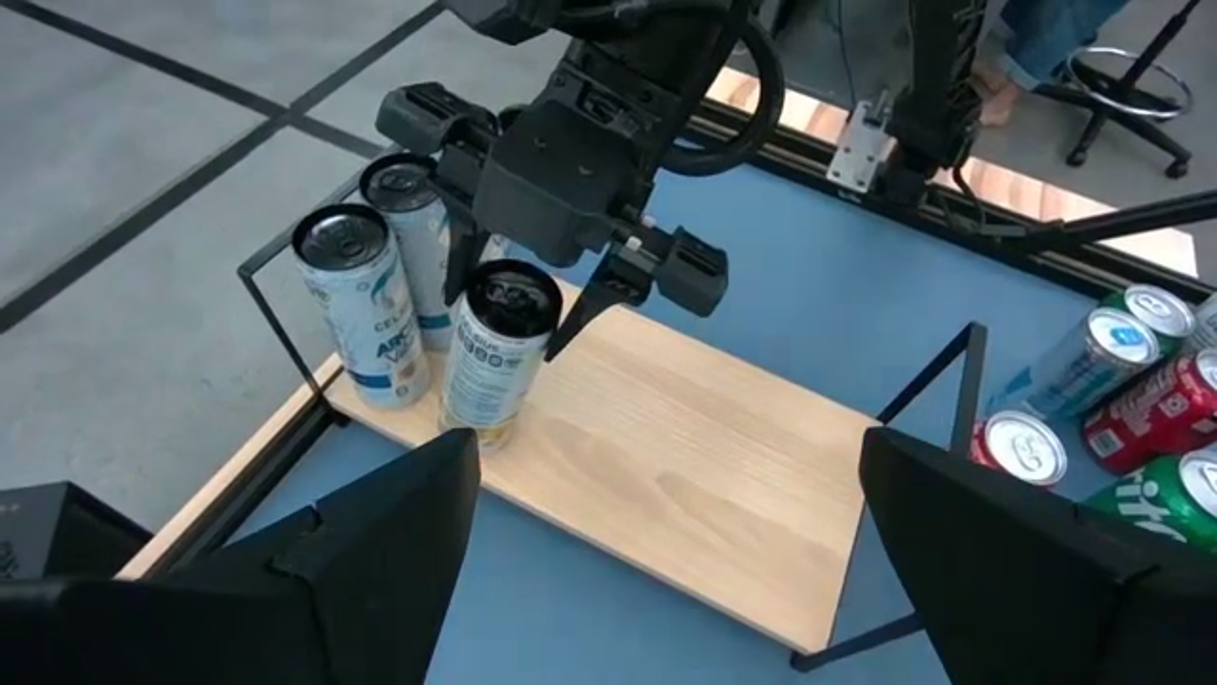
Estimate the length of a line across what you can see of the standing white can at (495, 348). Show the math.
Real size ~ 5.3 cm
Edges: (454, 333), (539, 365)
Apparent size = sqrt((539 - 454)**2 + (365 - 333)**2) = 91 px
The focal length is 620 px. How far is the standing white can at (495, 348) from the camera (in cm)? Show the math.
Distance = focal length * real size / apparent size = 620 * 5.3 / 91 = 36.1 cm
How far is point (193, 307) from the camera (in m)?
1.427
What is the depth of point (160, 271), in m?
1.477
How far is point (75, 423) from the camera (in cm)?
123.3
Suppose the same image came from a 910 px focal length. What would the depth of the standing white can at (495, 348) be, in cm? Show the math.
Distance = focal length * real size / apparent size = 910 * 5.3 / 91 = 53.0 cm
